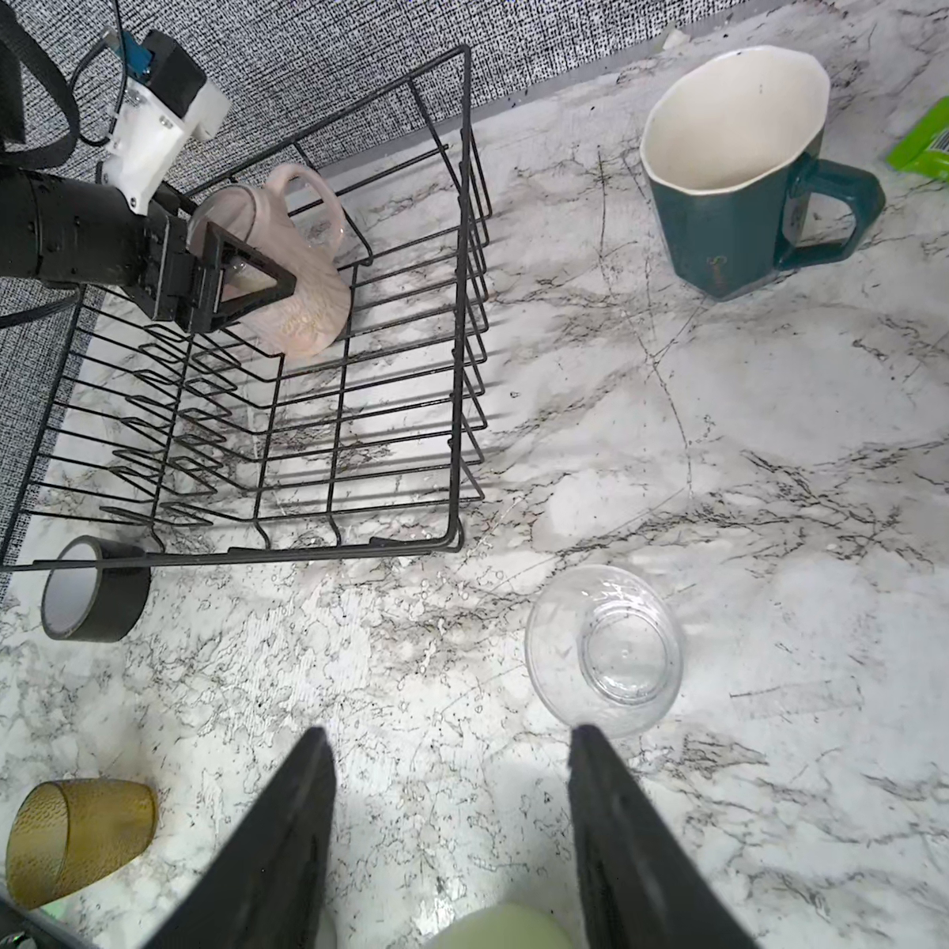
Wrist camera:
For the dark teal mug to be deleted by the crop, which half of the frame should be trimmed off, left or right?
right
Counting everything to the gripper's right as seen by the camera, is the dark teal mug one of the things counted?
yes
